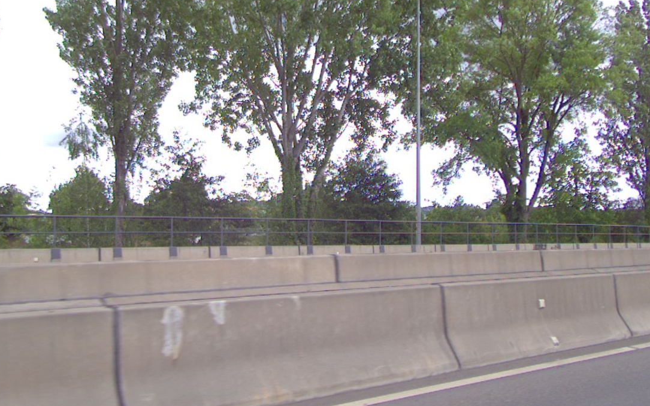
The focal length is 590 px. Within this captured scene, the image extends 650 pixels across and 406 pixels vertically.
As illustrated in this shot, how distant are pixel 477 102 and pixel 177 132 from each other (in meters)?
18.4

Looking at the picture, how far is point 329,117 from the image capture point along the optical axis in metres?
27.1

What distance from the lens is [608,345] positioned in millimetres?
7429

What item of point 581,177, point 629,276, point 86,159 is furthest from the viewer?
point 581,177

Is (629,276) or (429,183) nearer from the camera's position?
(629,276)

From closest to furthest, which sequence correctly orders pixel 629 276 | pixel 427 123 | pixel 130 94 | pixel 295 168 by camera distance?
1. pixel 629 276
2. pixel 130 94
3. pixel 295 168
4. pixel 427 123

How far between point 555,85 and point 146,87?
75.3 feet

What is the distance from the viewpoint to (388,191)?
35.7 metres

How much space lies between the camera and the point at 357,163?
34701 millimetres

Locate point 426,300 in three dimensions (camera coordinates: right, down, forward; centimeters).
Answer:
(100, 94, 615)

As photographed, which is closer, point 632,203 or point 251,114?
point 251,114

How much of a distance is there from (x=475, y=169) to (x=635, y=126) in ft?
78.0

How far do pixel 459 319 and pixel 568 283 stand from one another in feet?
7.05

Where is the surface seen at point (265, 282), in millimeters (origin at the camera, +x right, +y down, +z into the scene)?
(-540, 682, 5253)

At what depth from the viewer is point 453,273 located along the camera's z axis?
686 centimetres

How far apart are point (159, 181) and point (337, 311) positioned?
22714mm

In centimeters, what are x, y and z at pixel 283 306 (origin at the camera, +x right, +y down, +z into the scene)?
(-36, 84, 496)

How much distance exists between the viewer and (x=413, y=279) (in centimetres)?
612

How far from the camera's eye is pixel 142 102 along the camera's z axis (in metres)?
19.5

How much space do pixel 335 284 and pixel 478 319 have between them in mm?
2005

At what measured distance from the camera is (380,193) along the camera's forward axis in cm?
3587

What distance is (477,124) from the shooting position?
34.9 metres
